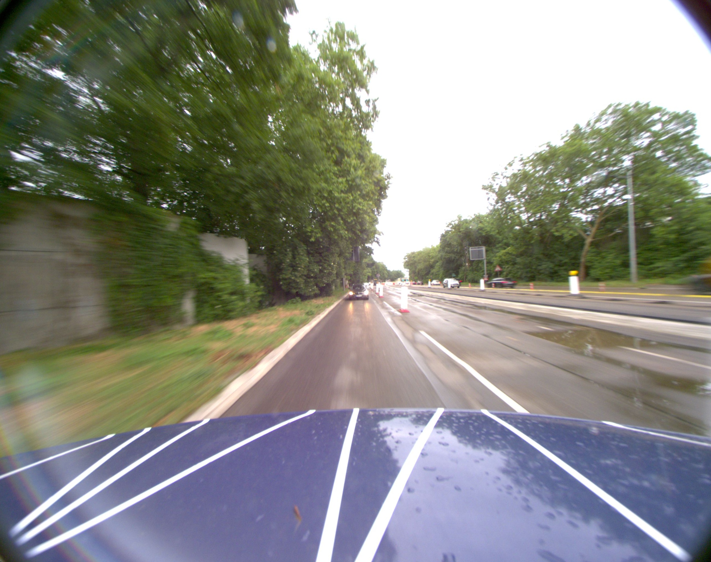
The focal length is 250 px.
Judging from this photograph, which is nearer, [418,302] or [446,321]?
[446,321]

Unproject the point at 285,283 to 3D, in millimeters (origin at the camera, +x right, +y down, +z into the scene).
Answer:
(-5184, -46, 18201)

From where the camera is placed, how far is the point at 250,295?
11935mm

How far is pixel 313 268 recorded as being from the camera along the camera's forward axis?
764 inches

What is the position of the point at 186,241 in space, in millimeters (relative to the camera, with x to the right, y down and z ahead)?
(-6336, -1576, 9313)

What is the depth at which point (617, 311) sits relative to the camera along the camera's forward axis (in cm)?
984

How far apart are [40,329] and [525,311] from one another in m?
17.5

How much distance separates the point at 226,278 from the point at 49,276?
4.56m

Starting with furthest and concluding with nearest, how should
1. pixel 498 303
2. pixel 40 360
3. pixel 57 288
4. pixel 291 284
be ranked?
pixel 291 284 > pixel 498 303 > pixel 57 288 > pixel 40 360

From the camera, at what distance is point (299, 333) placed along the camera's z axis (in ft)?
25.9

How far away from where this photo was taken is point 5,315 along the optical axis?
6.08 metres

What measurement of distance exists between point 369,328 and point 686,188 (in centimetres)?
2907

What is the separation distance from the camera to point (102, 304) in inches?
279

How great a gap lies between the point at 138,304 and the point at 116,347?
62.6 inches

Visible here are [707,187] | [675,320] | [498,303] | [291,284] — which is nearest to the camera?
[675,320]

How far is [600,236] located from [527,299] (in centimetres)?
1982

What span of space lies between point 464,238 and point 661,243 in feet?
119

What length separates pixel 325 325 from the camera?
32.3 ft

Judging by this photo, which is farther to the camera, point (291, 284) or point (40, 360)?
point (291, 284)

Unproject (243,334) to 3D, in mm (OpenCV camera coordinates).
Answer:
(-3311, 1492, 7309)

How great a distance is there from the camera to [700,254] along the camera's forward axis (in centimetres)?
1853

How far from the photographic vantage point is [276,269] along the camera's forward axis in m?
19.1

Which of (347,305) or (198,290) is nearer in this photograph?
(198,290)
